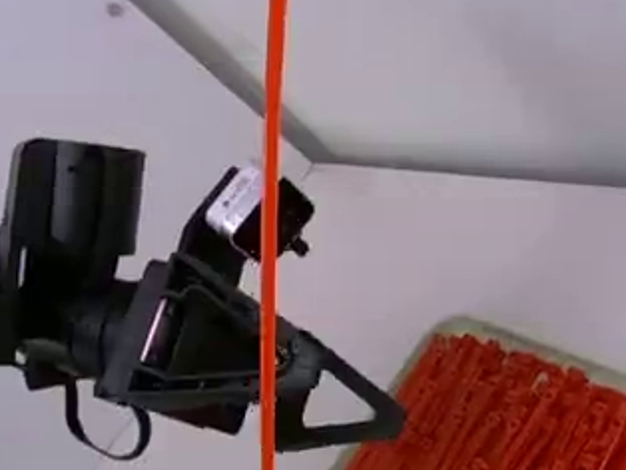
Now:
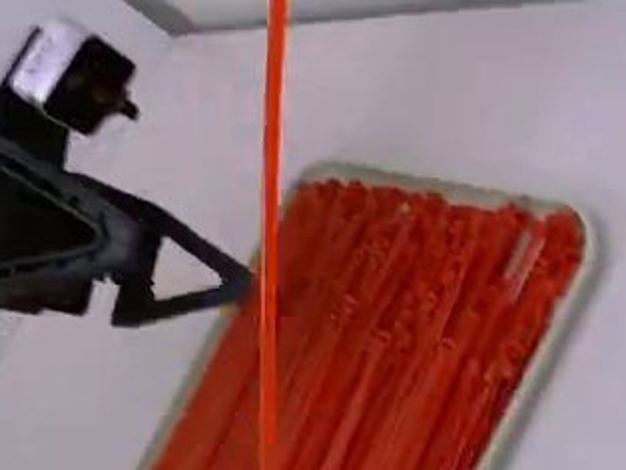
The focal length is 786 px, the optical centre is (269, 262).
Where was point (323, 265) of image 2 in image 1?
[455, 422]
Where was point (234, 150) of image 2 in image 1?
[366, 286]
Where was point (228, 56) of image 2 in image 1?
[368, 192]
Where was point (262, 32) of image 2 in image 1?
[402, 174]
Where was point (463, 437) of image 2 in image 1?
out of view
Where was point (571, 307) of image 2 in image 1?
out of view
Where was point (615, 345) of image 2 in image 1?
out of view
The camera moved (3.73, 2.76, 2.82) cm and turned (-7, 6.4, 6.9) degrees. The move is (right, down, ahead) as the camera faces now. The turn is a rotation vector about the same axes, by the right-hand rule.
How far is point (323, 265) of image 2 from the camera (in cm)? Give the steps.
Match in image 1: (455, 422)
Lens distortion: small
Corrected for the turn = (455, 422) rotated by (7, -6.4, -6.9) degrees = (374, 304)
Parallax in x = 374 − 323 = 51 px
Pixels from centre = 374 − 269 = 105 px
Depth = (focal length × move right − pixels from centre × move ahead) / parallax = (786 × 3.73 − 105 × 2.82) / 51 = (2931.78 − 296.1) / 51 = 2635.68 / 51 = 51.7 cm
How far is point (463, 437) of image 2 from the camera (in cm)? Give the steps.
Match in image 1: out of view, so can't triangulate
Depth ≈ 36.1 cm
